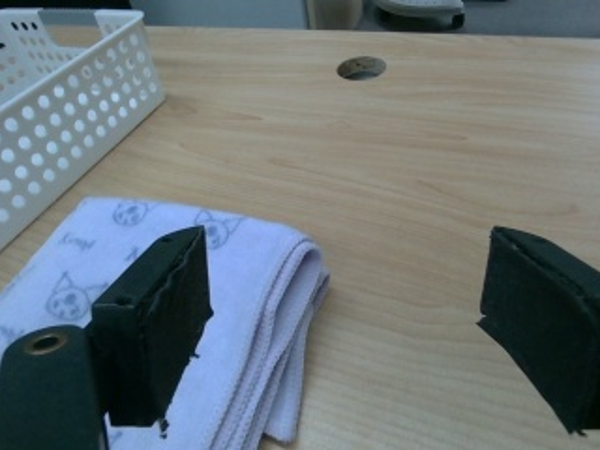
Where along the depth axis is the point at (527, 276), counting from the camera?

Looks like 8.0 centimetres.

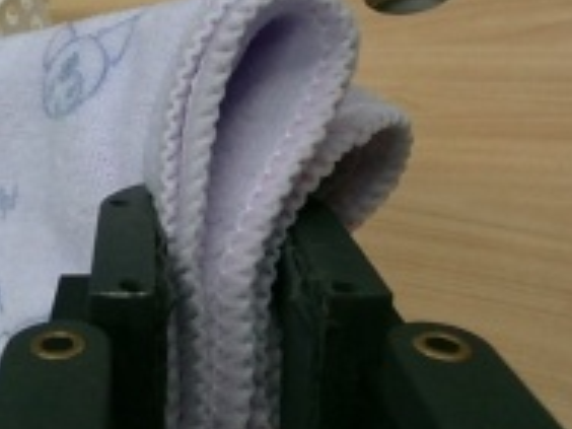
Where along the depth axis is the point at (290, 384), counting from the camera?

Looks like 8.8 centimetres.

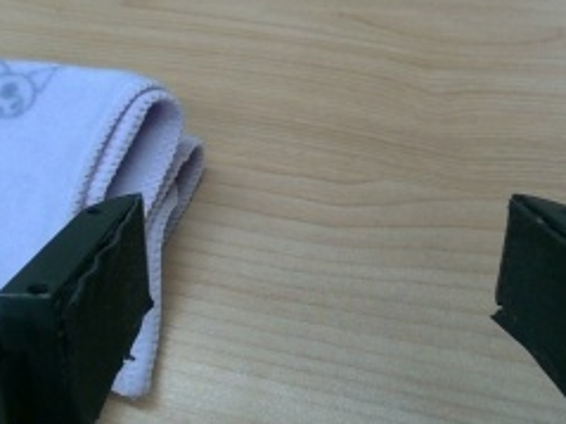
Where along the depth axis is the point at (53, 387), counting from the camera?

Looks like 6.8 centimetres.

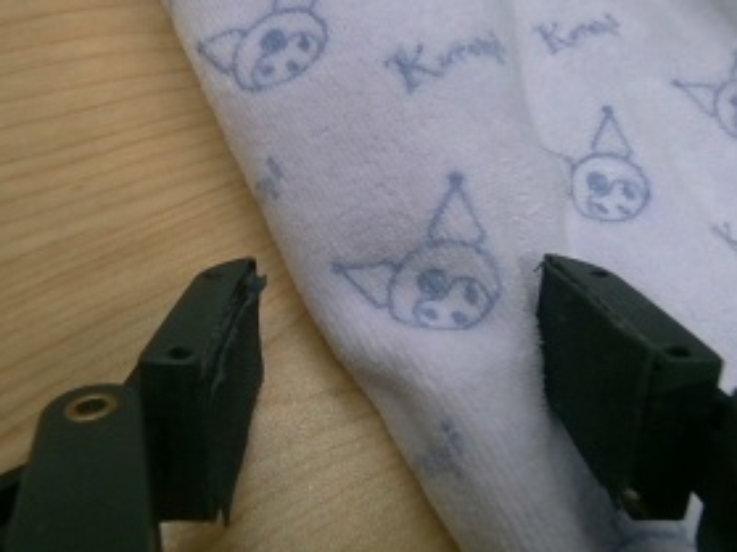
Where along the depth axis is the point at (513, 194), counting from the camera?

Looks like 11.0 centimetres.

